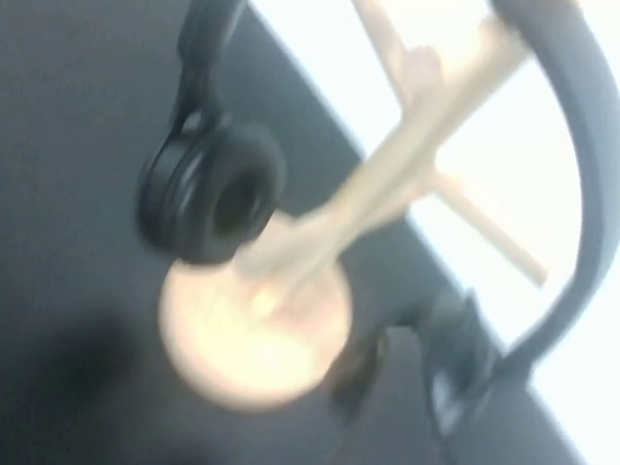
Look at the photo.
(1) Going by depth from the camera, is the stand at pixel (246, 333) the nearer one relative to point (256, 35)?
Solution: Yes.
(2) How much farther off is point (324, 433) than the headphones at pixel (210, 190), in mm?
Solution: 102
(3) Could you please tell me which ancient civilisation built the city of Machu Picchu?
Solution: Machu Picchu was built by the Inca.
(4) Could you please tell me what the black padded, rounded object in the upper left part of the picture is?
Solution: A headphone ear cup
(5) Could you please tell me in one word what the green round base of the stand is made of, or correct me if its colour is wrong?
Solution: Beige
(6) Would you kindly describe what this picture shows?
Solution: A blurry view shows black headphones hanging on a light wooden stand with a round base, set on a dark surface beside a bright white area.
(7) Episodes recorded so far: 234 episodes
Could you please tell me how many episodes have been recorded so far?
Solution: 234 episodes
